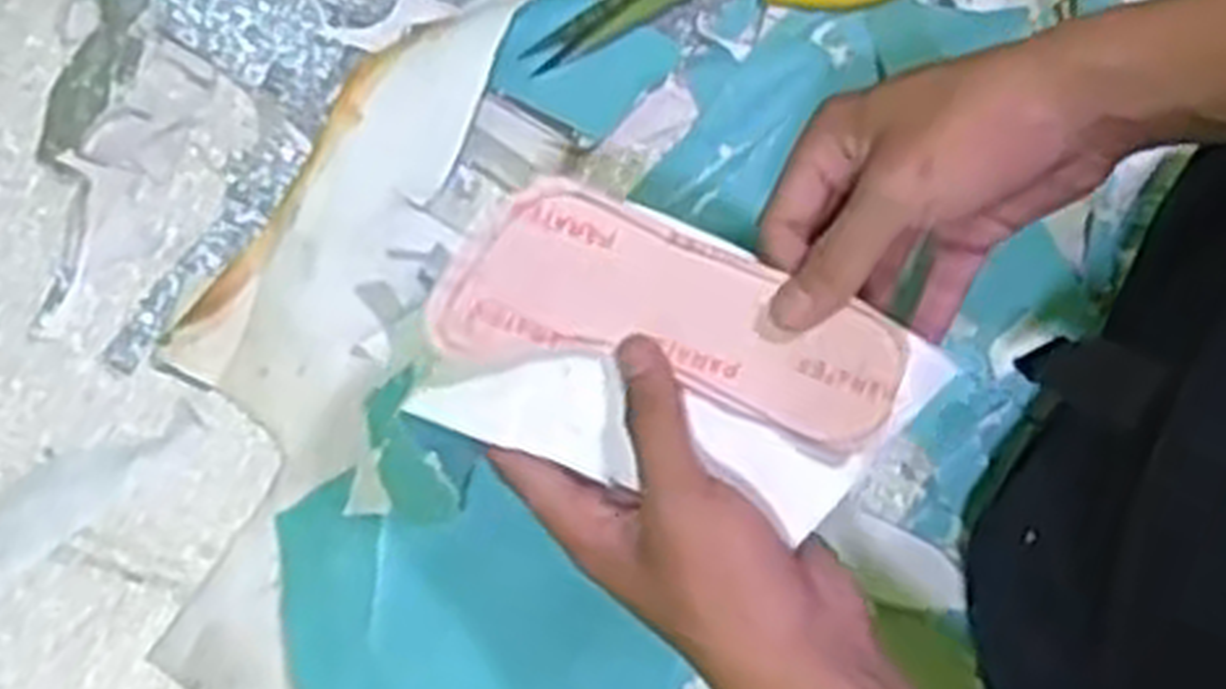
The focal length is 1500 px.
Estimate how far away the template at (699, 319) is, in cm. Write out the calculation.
Edge pixels: (452, 262), (907, 368)
Real size ≈ 16.0 cm
Size in pixels = √((907 − 452)² + (368 − 262)²) = 467 px
Distance = focal length × real size ÷ size in pixels = 1500 × 16.0 ÷ 467 = 51.4 cm
